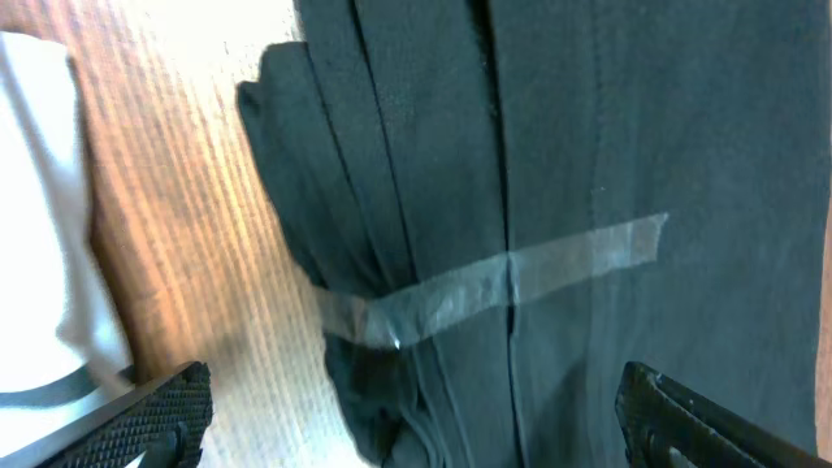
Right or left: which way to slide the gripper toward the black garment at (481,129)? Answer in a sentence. To reach the black garment at (481,129), the hand has to go right.
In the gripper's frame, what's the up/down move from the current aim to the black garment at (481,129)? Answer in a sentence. The TCP, moving up or down in the tool frame to center on the black garment at (481,129), needs to go 0.042 m up.
